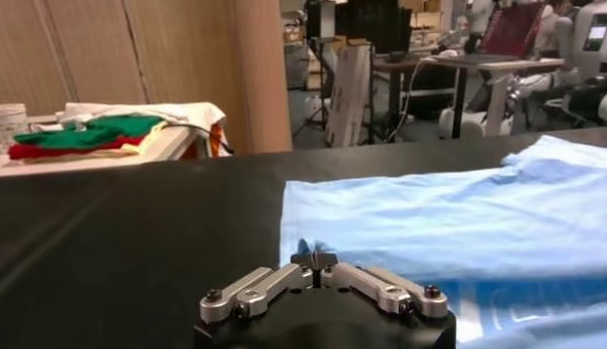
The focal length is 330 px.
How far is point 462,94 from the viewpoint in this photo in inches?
91.61

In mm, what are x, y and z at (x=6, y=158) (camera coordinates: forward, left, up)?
(638, 588, 31)

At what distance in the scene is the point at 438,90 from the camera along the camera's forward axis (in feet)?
12.338

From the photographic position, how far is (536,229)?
31.3 centimetres

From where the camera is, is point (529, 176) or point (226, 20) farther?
point (226, 20)

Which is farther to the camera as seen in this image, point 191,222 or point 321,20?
point 321,20

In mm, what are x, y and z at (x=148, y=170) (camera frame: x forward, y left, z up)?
(527, 250, 6)

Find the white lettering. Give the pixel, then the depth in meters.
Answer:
(525, 312), 0.236 meters

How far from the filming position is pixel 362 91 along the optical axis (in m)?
2.365

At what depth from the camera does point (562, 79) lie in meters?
1.816

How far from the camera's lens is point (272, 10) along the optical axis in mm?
1298

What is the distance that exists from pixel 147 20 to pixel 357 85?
1.431 m

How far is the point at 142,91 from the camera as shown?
1.580 m

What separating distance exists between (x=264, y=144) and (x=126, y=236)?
1442 millimetres

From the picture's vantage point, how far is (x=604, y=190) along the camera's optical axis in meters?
0.374

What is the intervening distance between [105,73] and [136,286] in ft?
5.540

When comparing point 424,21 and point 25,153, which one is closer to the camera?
point 25,153

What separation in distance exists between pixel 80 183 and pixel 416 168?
1.664 feet
